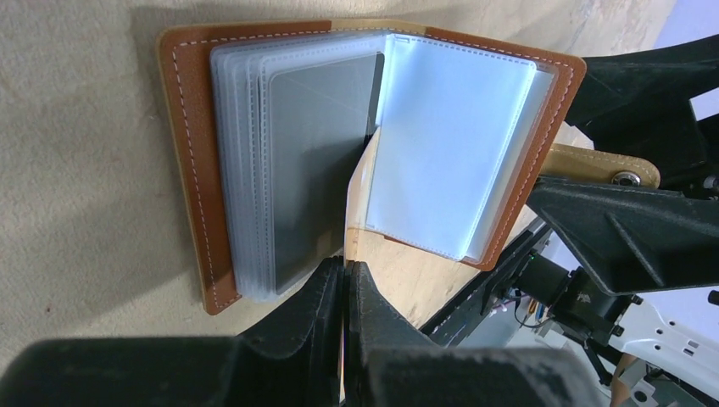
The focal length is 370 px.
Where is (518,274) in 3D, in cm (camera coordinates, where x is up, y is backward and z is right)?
(-10.0, -53.9, 22.7)

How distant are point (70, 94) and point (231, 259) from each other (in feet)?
0.221

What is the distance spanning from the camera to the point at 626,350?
0.433 metres

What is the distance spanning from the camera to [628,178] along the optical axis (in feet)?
0.496

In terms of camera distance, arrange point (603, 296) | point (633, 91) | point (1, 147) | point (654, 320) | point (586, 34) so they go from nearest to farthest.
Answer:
1. point (1, 147)
2. point (633, 91)
3. point (586, 34)
4. point (654, 320)
5. point (603, 296)

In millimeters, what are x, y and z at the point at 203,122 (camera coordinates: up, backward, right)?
(23, -98, -44)

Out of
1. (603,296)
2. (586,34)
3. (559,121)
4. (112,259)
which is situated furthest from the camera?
(603,296)

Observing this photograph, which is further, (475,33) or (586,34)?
(586,34)

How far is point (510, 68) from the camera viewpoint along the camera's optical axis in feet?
0.431

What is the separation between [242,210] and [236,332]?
0.081 meters

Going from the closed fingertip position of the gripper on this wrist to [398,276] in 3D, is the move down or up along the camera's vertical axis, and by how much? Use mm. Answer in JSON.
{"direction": "down", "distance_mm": 29}

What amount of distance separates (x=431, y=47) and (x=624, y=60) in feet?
0.365

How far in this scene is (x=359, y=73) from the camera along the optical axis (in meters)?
0.127

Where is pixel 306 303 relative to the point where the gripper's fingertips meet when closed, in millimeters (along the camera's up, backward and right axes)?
(-1, 53, -7)

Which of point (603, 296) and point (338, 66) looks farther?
point (603, 296)

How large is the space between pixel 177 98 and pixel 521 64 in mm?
113

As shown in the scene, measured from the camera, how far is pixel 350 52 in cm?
11.9

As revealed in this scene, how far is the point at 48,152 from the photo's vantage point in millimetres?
86

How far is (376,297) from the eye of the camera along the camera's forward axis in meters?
0.100

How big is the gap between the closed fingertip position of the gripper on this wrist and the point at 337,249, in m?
0.019

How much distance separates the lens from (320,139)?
0.124 metres

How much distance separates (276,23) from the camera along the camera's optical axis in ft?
0.345

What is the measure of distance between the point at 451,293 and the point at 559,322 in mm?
189

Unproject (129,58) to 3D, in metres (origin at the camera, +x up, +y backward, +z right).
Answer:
(0.036, -0.088, -0.058)

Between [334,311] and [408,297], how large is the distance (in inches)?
8.60

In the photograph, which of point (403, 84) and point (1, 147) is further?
point (403, 84)

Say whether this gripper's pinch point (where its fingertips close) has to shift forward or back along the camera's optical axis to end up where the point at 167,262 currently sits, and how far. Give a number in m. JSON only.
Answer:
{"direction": "back", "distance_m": 0.024}
